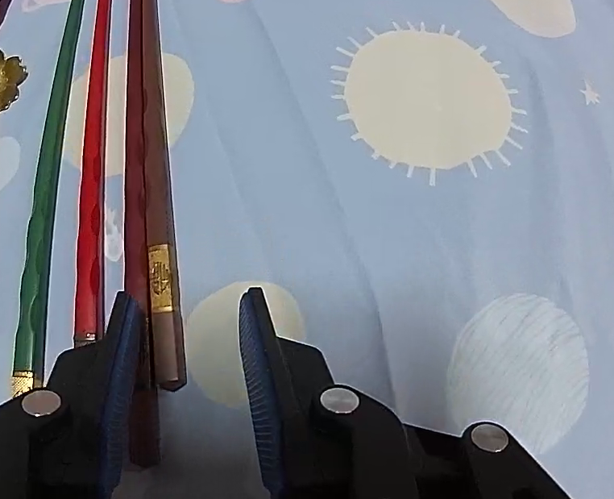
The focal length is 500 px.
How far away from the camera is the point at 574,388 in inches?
5.05

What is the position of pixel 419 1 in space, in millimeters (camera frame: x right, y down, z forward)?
(50, -98, 183)

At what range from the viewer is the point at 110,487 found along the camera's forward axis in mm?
70

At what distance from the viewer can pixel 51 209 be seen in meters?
0.143

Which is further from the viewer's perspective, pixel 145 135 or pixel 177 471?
pixel 145 135

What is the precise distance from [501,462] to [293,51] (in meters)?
0.148

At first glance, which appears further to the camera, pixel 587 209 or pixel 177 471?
pixel 587 209

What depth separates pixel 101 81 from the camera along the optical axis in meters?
0.163

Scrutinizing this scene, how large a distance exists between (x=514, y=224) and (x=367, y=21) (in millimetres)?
94

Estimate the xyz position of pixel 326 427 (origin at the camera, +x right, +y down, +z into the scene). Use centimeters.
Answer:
(0.4, 3.0, 8.1)

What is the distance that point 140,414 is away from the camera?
0.122 m

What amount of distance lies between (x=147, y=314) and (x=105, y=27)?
0.121m

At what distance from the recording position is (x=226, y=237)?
14.3cm

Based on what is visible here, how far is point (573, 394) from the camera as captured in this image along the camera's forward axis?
0.419ft

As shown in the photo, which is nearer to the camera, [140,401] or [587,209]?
[140,401]

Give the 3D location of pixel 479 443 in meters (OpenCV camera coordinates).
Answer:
(0.031, 0.033, 0.078)

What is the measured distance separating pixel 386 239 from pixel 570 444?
0.276 feet

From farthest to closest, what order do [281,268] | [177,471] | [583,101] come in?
[583,101] > [281,268] > [177,471]

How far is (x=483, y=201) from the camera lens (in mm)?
150

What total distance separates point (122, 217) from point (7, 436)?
9.1cm

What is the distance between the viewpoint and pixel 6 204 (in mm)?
144

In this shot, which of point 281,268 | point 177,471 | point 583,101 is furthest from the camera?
point 583,101

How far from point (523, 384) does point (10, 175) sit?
0.176 metres
